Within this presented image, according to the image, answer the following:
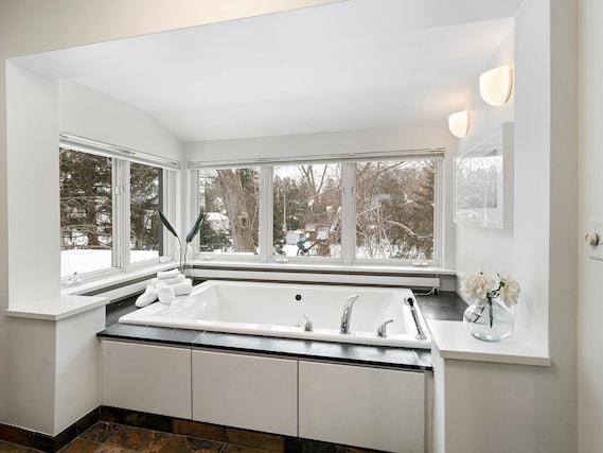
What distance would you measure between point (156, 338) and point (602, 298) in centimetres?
189

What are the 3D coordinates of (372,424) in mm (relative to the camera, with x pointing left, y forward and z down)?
(-329, 1490, 922)

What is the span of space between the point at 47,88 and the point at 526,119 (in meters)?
2.39

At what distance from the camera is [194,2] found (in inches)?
52.7

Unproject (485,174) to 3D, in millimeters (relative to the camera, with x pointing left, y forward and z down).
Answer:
(-1002, 1752, -282)

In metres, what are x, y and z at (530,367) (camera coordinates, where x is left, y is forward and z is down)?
(-0.78, 1.10, 0.48)

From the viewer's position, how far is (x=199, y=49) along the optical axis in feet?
4.98

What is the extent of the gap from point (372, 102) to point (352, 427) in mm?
2173

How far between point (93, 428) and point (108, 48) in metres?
1.98

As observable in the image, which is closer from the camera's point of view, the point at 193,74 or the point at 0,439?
the point at 0,439

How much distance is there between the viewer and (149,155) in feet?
9.23

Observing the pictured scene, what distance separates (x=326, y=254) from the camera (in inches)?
122

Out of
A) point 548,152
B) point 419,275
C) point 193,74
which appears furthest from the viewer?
point 419,275

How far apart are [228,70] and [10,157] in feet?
4.37

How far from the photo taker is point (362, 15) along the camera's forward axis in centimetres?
126

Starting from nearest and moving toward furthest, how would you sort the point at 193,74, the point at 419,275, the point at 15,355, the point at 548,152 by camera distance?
1. the point at 548,152
2. the point at 15,355
3. the point at 193,74
4. the point at 419,275

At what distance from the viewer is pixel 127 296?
2556 mm

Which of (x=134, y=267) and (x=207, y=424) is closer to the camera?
(x=207, y=424)

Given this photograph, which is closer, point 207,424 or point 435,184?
point 207,424

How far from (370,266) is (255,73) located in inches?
73.3

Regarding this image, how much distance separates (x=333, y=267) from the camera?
9.56ft

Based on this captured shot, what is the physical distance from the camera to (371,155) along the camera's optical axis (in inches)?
113

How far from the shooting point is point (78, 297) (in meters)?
1.85
